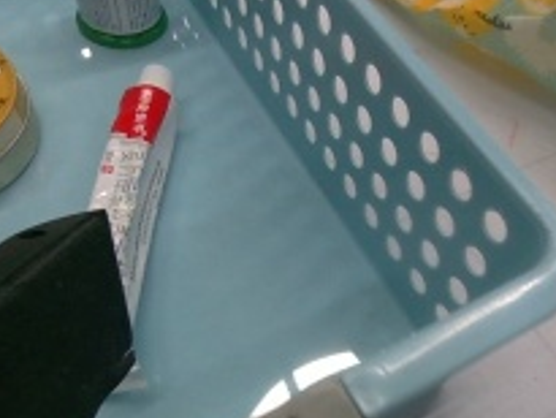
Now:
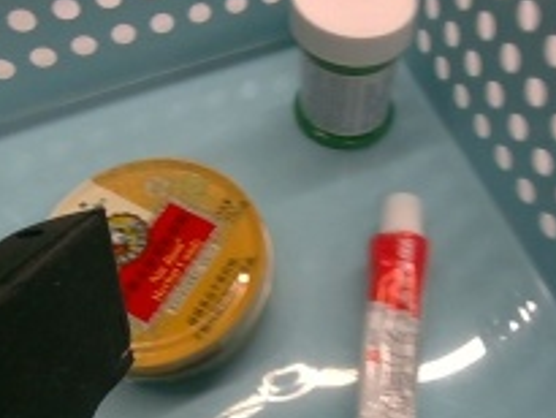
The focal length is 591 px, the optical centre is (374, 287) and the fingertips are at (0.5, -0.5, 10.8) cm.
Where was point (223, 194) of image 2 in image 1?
out of view
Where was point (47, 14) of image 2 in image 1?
out of view
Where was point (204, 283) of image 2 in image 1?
out of view
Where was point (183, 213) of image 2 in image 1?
out of view
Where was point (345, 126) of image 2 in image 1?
[114, 23]
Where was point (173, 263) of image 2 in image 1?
out of view
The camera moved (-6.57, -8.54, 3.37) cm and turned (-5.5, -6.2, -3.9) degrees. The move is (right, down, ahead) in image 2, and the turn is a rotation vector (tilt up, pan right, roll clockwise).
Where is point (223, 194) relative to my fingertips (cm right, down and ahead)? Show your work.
Match in image 1: out of view, so can't triangulate
Depth by eye ≈ 18.6 cm
Right of the camera = (x - centre x) * depth / focal length = (223 - 374) * 18.6 / 591 = -4.8 cm
Down from the camera = (y - centre y) * depth / focal length = (194 - 287) * 18.6 / 591 = -2.9 cm
From the fingertips = (right, down, depth) - fingertips = (-4.8, -2.9, 18.6) - (0.5, -0.5, 10.8) = (-5.3, -2.4, 7.8) cm
Between the fingers? no
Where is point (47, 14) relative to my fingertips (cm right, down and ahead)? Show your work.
Match in image 1: out of view, so can't triangulate
Depth by eye ≈ 20.3 cm
Right of the camera ≈ -11.4 cm
Down from the camera ≈ -9.5 cm
From the fingertips = (right, down, depth) - fingertips = (-11.4, -9.5, 20.3) - (0.5, -0.5, 10.8) = (-11.9, -9.0, 9.5) cm
Between the fingers? no
